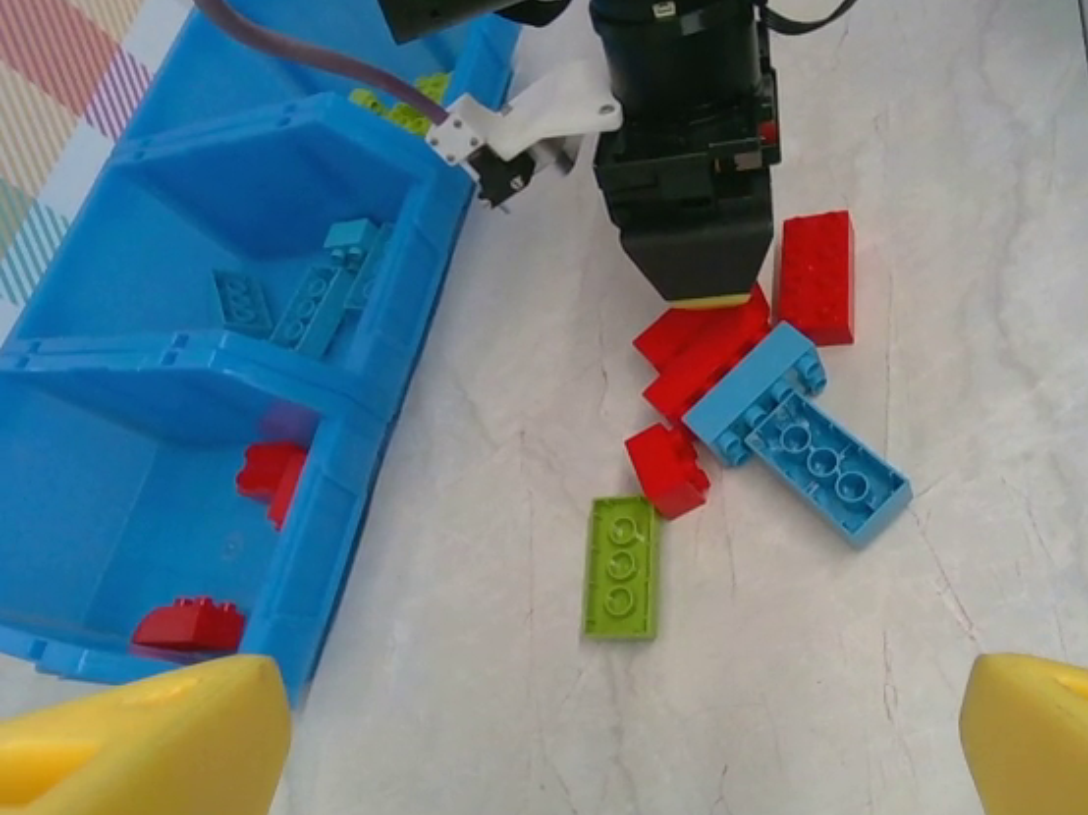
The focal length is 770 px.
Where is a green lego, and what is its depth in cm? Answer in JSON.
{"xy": [621, 578], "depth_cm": 34.0}
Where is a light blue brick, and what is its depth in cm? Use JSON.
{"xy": [782, 364], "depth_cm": 33.2}
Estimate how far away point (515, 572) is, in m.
0.378
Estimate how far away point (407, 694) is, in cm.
37.4
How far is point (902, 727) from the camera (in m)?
0.282
